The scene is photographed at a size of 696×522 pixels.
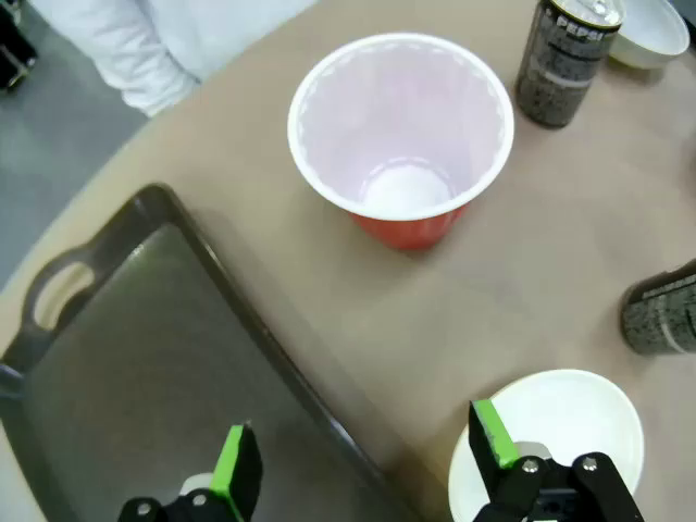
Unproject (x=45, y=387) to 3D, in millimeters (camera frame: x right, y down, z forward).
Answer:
(-235, 94, 243)

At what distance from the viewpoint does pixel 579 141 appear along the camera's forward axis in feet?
0.847

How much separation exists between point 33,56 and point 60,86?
51.5 cm

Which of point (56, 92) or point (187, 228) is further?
point (56, 92)

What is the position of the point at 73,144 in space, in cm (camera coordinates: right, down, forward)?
(-111.3, -52.5, 133.0)

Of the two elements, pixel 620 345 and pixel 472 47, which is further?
pixel 472 47

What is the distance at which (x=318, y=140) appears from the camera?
0.196m

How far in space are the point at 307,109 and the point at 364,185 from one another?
77 millimetres

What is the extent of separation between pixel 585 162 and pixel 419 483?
0.257 meters

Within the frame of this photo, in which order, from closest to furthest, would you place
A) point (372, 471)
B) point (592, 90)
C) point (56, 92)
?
point (372, 471) < point (592, 90) < point (56, 92)

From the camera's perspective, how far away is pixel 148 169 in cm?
27.4

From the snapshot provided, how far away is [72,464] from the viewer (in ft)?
0.746

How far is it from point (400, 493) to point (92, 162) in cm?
157.8

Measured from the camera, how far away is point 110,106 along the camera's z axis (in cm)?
135.2

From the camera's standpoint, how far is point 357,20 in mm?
296

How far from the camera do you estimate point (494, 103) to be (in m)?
0.170

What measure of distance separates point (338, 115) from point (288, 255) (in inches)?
3.68

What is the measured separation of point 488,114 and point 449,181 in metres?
0.065

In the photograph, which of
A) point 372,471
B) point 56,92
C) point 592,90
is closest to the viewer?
point 372,471

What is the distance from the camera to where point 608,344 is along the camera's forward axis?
0.732ft

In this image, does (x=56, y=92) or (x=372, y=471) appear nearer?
(x=372, y=471)

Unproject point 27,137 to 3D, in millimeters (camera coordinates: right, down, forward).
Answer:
(-1482, -628, 1380)

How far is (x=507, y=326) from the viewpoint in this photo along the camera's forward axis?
232 millimetres
